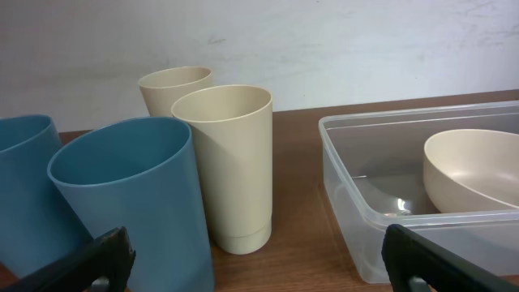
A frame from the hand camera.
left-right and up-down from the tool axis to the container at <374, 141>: Right by 15.6 cm, then down by 8.1 cm
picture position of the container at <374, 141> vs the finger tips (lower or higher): Higher
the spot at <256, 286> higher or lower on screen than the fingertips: Lower
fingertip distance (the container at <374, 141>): 31.2 cm
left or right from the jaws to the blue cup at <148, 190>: Left
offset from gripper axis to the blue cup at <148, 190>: Left by 7.0 cm, then down by 2.6 cm
